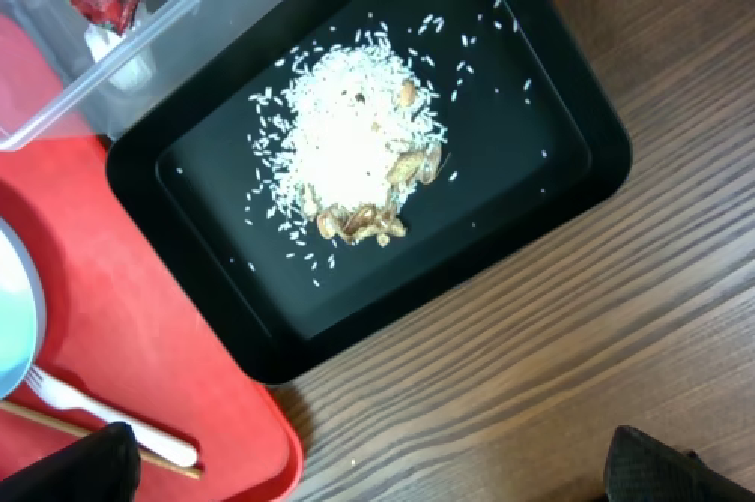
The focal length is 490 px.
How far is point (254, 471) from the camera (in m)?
0.388
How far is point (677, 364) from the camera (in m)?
0.322
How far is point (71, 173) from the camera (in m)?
0.346
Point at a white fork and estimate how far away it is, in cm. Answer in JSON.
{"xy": [63, 397], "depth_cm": 38.9}
